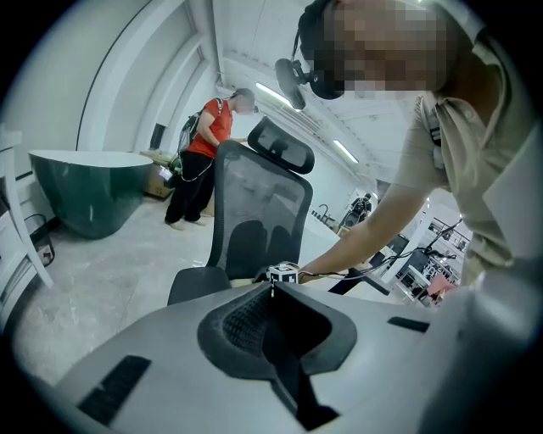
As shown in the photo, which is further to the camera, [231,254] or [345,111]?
[345,111]

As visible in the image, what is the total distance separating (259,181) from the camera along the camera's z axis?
508 mm

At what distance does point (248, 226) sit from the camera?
1.667 feet

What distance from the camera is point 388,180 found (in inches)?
133.65

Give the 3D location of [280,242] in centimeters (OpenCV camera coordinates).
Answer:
(4.4, 11.7, 60.2)

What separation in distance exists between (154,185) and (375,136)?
15.904 feet

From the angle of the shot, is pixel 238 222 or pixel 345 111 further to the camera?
pixel 345 111

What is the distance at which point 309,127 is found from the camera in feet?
11.56

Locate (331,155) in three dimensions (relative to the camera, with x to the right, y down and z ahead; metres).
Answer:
(2.184, -2.264, 4.145)

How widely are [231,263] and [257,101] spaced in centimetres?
421.4

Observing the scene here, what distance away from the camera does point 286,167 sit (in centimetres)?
57.8

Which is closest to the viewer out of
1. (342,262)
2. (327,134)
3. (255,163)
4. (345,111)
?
(342,262)

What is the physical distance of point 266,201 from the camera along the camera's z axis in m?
0.54

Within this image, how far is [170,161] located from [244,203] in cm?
164.3

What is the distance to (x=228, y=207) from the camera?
0.46m

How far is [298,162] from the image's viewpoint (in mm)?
582

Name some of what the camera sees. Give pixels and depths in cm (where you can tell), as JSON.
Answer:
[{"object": "office chair", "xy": [254, 212], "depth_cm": 51.7}, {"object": "dark green tub", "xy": [85, 190]}, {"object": "headrest", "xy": [284, 146], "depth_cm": 52.0}]

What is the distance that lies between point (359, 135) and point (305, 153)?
3974 millimetres
